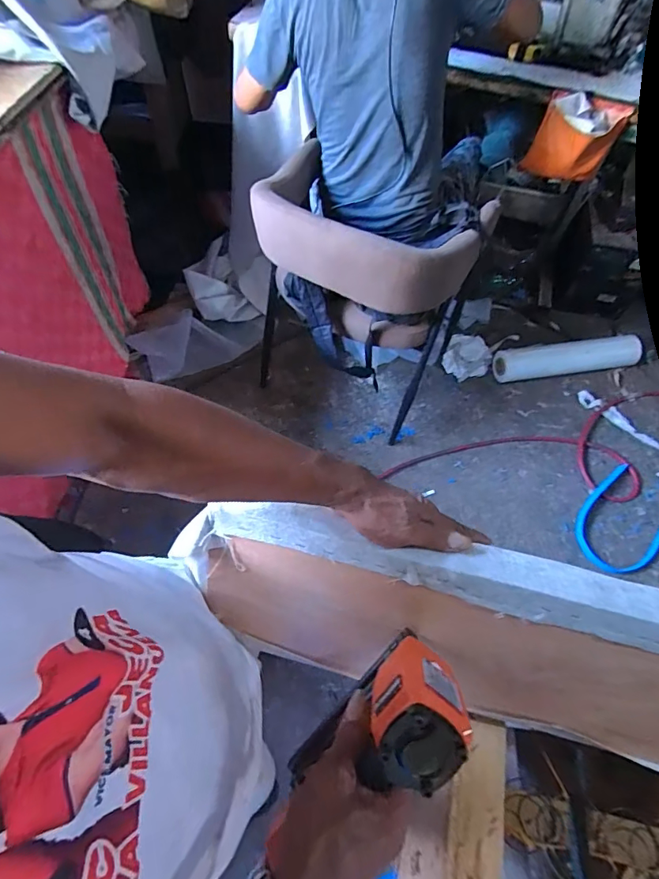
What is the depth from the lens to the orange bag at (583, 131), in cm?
118.2
